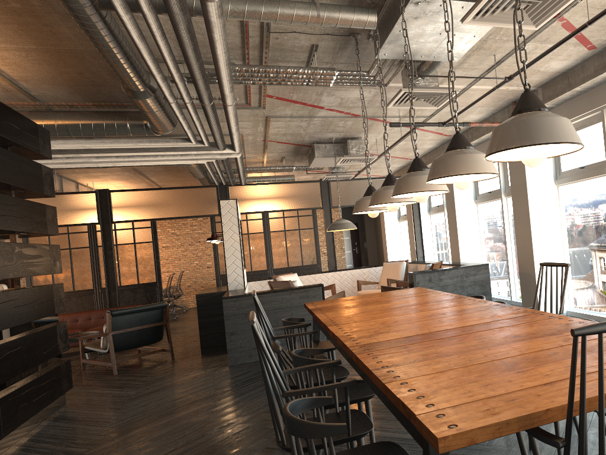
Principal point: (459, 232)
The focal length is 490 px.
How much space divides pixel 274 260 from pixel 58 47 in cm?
743

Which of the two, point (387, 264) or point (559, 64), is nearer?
point (559, 64)

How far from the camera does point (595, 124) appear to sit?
6.24 metres

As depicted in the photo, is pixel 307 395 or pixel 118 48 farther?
pixel 118 48

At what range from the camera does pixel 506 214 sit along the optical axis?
27.9ft

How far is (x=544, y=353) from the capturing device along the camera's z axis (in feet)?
6.38

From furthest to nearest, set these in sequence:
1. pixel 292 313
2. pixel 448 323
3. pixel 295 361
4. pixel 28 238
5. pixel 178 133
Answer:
pixel 28 238, pixel 178 133, pixel 292 313, pixel 448 323, pixel 295 361

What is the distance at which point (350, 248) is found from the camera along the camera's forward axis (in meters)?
17.9

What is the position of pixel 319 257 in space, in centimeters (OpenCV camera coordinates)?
(-321, 58, 1137)

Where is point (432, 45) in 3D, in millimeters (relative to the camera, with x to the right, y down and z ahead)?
(-226, -1540, 4056)

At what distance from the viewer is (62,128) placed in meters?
5.18

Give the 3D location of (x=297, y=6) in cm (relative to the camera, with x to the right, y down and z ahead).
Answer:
(-108, -151, 330)

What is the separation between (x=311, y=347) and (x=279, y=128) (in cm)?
473

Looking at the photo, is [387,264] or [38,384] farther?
[387,264]

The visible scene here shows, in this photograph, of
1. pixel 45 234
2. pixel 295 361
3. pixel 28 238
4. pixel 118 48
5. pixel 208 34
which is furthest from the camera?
pixel 28 238

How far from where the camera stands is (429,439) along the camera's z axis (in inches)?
50.8

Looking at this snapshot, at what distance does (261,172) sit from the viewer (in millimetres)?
9571

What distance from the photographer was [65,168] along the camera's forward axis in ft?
22.7

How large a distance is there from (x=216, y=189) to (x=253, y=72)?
615 centimetres

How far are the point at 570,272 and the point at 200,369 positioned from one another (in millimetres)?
4889

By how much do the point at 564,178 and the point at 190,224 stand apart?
1129cm

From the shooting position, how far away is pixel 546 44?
16.2 ft

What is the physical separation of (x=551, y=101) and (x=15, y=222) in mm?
5588
